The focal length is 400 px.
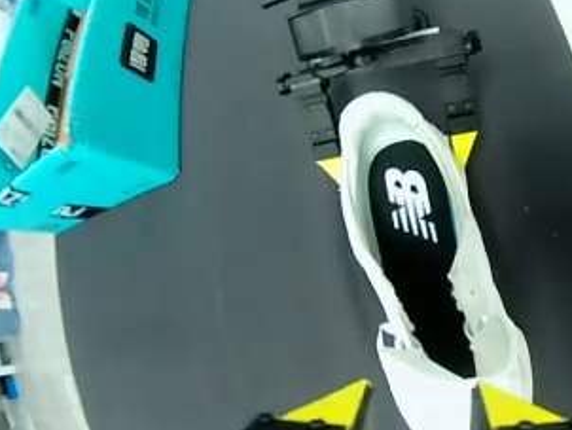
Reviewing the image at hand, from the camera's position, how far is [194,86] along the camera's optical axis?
1.464ft

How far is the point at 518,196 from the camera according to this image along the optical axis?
0.915ft

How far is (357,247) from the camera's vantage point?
0.249 meters

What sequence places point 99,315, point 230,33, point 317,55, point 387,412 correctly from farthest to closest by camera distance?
point 99,315
point 230,33
point 387,412
point 317,55

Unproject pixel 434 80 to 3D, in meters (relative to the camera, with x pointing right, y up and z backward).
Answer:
(0.125, 0.122, -0.323)

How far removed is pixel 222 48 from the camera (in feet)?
1.434

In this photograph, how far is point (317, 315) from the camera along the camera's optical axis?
13.49 inches

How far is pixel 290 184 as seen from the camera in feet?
1.212

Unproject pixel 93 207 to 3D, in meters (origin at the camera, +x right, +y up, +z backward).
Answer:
(-0.248, 0.013, -0.465)

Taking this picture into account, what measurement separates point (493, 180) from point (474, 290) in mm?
116

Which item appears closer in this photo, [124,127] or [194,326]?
[124,127]

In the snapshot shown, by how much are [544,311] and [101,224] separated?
513 mm

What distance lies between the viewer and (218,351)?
0.387 meters

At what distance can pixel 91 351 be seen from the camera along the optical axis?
488 mm

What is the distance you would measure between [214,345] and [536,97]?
384 millimetres

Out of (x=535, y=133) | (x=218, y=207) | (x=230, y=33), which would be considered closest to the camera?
(x=535, y=133)

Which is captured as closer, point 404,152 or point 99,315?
point 404,152

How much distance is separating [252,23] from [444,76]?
26.1 centimetres

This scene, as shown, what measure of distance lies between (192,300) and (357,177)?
0.769 feet

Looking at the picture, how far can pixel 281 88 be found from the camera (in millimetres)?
294

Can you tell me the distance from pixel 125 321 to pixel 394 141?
376mm

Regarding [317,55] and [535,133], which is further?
[535,133]

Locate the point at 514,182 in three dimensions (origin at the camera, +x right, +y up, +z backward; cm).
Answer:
(18.0, 2.9, -28.2)
